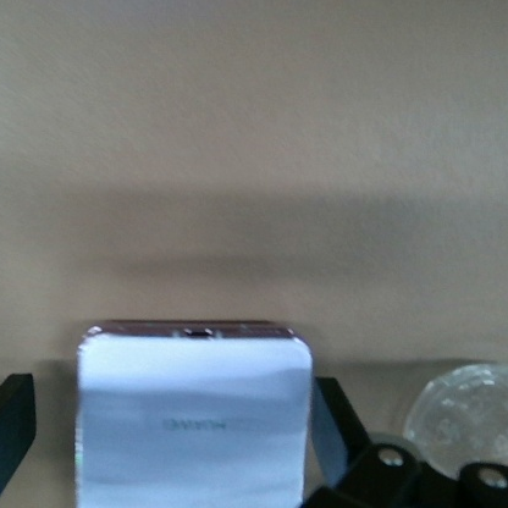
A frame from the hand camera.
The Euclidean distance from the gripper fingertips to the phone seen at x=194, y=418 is 16 millimetres.
